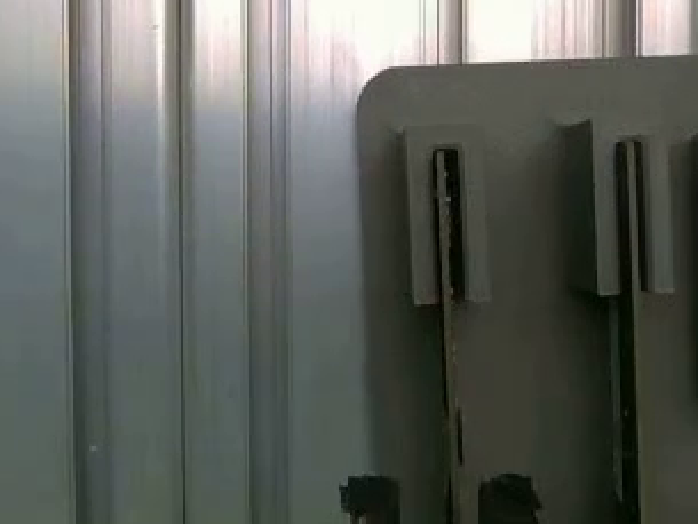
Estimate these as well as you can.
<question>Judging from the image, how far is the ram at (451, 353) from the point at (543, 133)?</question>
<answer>around 0.05 m</answer>
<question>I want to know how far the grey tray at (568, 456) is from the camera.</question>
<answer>around 0.20 m</answer>
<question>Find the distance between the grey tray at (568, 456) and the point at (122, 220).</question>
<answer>around 0.11 m</answer>
